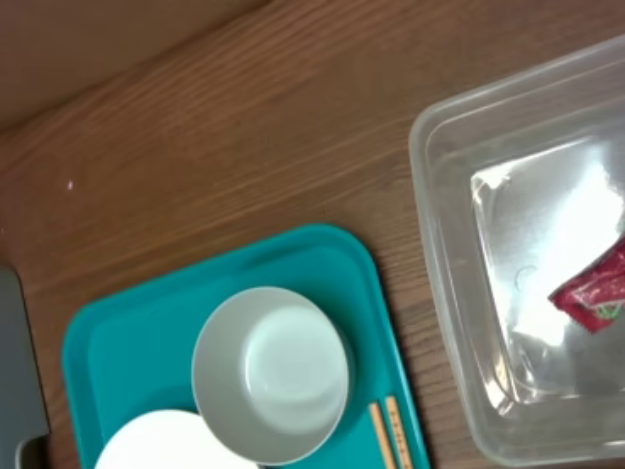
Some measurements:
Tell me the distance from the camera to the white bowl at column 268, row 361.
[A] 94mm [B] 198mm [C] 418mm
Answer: C
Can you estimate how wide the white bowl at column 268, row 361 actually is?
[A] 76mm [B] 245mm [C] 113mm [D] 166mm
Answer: C
